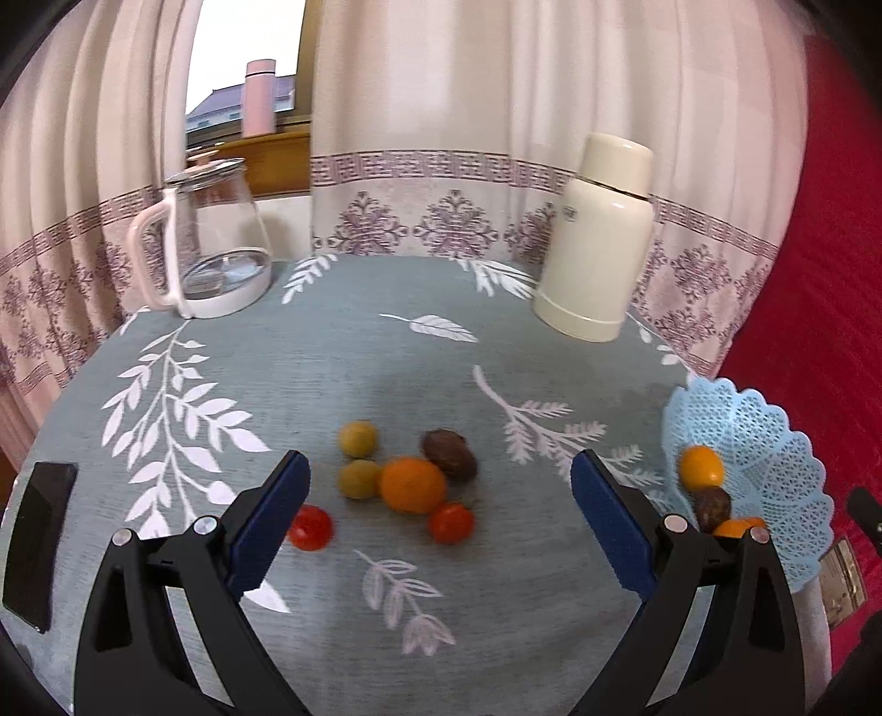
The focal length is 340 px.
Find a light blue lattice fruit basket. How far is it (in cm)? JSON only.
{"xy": [721, 408], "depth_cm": 24.1}
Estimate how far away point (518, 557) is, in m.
0.18
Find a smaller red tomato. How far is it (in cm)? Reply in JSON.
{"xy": [310, 530], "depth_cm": 16.2}
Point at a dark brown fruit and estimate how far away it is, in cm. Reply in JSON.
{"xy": [445, 448], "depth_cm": 20.5}
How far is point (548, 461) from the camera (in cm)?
23.5
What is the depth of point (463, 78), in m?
0.40
